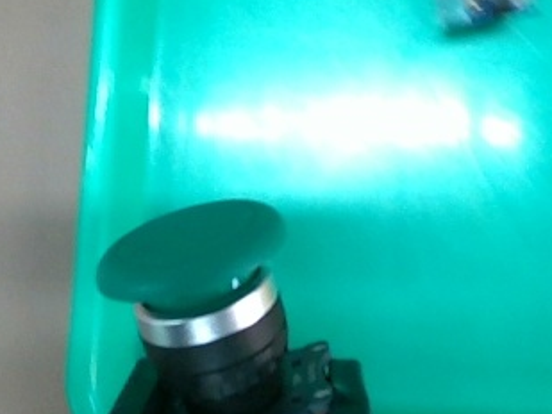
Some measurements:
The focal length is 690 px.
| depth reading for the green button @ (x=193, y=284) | 5.3 inches. |
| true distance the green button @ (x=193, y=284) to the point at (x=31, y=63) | 7.5 inches. |
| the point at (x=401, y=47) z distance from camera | 11.1 inches. |
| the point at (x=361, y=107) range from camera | 11.2 inches. |
